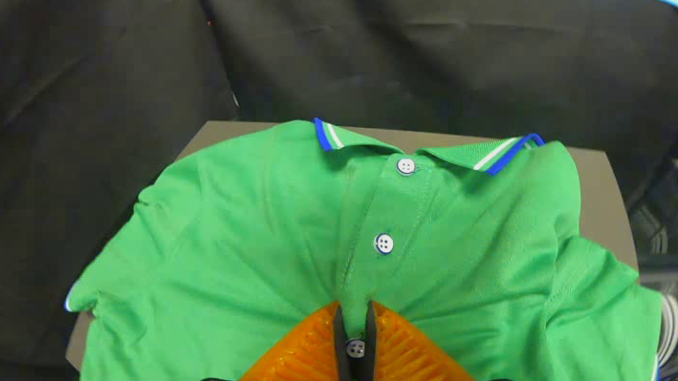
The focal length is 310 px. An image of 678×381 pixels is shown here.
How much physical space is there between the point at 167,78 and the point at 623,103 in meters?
1.139

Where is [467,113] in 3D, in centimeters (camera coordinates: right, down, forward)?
(32.5, -22.7, 73.0)

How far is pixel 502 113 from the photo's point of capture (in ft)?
2.294

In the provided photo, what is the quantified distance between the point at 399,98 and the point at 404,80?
0.058 m

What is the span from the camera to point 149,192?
22.3 centimetres

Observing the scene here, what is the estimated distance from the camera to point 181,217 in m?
0.205

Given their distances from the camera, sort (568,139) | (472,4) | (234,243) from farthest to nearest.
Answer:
(568,139) > (472,4) > (234,243)

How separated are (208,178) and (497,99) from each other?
2.344 feet

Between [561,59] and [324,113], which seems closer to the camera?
[561,59]

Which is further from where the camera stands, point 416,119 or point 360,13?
point 416,119

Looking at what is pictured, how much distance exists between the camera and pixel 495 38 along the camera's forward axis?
1.851 feet

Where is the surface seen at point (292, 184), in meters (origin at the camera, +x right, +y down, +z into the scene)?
(-0.031, -0.004, 0.203)

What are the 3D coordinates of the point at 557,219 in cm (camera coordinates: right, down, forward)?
(12.3, 2.0, 14.7)

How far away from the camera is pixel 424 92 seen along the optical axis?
0.717 meters

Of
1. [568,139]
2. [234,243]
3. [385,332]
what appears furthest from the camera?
[568,139]

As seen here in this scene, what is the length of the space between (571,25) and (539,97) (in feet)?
0.789

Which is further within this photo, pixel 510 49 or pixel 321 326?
pixel 510 49

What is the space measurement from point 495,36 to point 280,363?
0.757 metres

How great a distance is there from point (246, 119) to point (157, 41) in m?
0.370

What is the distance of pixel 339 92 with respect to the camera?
0.756 metres

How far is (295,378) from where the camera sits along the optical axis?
0.273 feet

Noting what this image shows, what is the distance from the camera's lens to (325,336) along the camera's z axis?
11.3cm

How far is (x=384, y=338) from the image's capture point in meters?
0.109
